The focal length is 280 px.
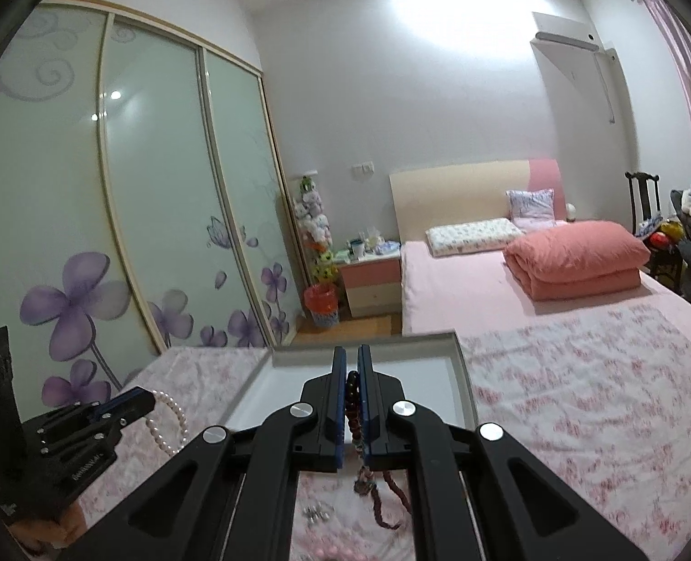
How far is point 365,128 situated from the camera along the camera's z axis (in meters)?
2.02

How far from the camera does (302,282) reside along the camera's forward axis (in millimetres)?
2448

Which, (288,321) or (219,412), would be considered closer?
(219,412)

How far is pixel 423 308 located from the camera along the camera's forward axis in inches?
47.82

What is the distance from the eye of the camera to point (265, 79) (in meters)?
2.00

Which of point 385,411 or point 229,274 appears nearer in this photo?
point 385,411

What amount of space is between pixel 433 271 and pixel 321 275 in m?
0.99

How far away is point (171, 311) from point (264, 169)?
137.9cm

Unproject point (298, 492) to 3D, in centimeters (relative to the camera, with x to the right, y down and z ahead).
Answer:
(-5.2, 22.8, 23.8)

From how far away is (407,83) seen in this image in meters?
1.81

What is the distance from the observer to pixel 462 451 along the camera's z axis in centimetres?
6.3

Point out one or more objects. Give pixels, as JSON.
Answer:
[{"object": "dark bead necklace", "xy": [353, 407]}]

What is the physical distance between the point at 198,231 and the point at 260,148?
3.369ft

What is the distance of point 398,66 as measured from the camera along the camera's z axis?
176.7 centimetres

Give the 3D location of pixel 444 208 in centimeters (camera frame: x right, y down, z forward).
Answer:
(76.1, -55.6, 204.0)

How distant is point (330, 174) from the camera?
2.21 metres

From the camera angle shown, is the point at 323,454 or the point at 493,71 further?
the point at 493,71

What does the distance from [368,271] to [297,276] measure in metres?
0.66
